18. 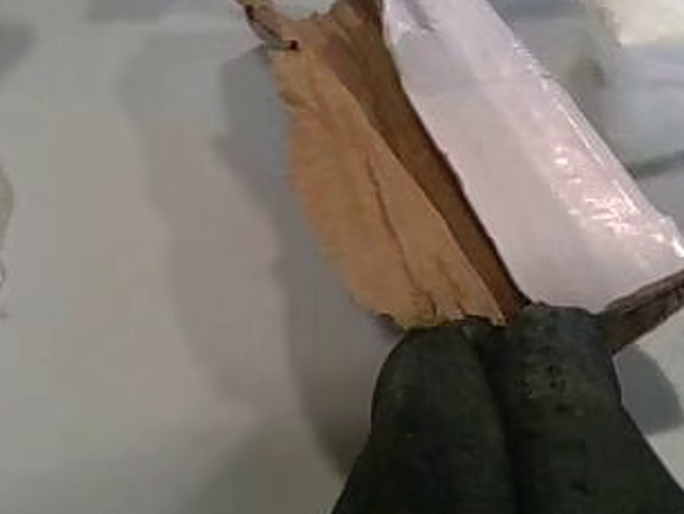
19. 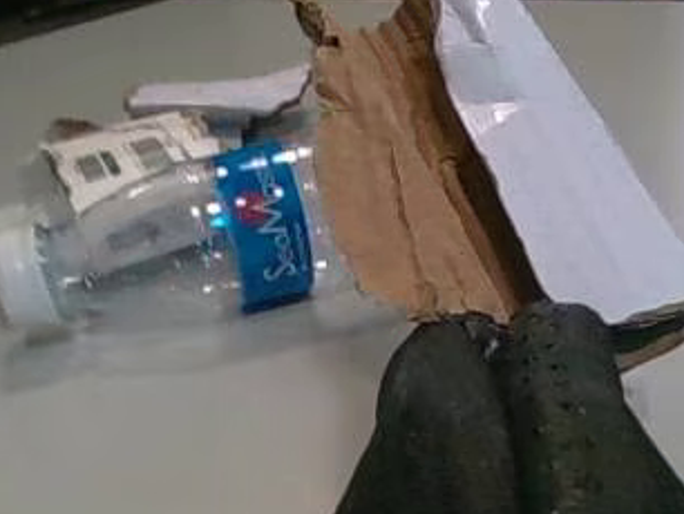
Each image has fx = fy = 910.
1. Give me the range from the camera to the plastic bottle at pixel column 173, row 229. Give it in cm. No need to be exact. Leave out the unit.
27
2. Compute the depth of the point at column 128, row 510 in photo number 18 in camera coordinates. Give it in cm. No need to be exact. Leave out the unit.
10
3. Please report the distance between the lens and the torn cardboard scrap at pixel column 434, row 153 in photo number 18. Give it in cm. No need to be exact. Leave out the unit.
12
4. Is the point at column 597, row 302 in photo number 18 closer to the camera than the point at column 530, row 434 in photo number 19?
no
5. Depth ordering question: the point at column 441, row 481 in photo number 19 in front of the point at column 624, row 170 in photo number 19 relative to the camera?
yes
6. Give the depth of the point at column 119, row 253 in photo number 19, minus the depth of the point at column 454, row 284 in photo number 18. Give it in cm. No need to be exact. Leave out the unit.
17
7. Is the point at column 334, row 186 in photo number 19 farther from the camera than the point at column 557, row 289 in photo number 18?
yes
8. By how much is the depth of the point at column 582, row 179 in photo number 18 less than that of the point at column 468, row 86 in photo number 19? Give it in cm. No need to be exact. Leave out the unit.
3
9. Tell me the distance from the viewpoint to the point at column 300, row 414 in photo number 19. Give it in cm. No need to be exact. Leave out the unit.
24
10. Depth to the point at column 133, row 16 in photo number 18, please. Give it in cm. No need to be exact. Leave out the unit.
17
